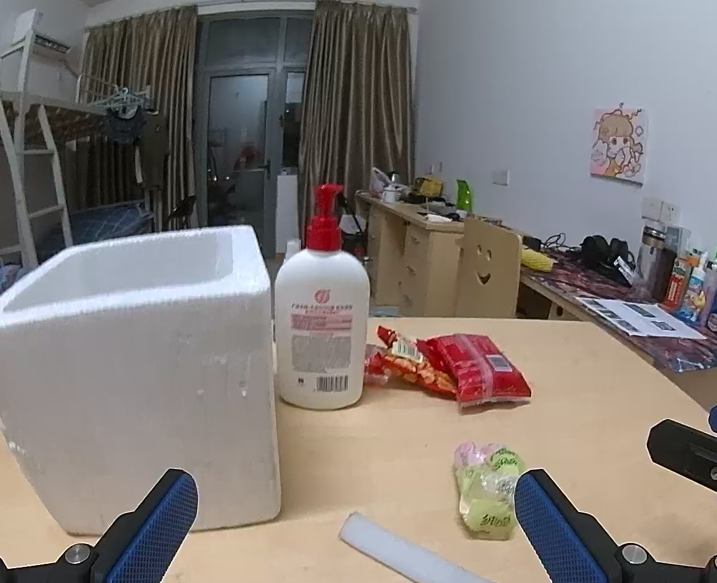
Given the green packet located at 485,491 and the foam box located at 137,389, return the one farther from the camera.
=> green packet
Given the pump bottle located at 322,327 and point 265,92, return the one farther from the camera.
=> point 265,92
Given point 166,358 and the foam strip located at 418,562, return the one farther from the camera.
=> foam strip located at 418,562
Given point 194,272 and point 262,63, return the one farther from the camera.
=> point 262,63
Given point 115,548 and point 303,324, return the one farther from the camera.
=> point 303,324
